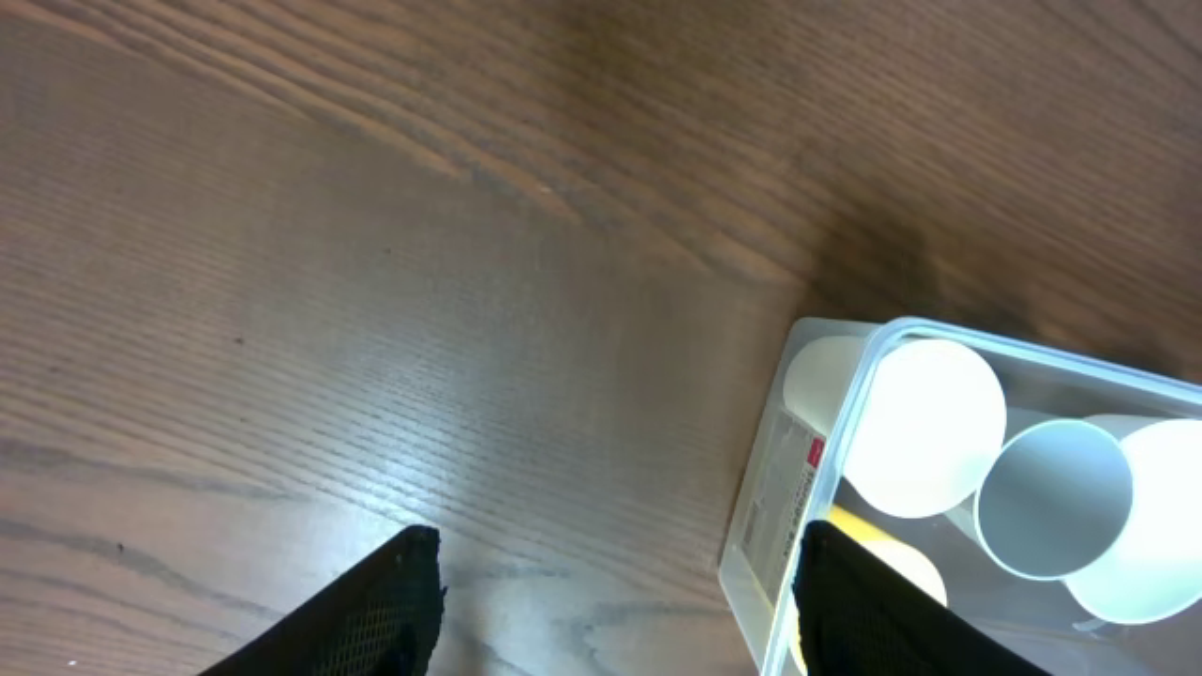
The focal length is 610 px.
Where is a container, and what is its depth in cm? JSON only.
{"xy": [1112, 646], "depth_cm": 40.8}
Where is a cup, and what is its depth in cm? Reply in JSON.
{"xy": [1137, 584], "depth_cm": 33.4}
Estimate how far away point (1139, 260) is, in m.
0.363
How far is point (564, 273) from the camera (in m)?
0.314
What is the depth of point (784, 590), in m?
0.264
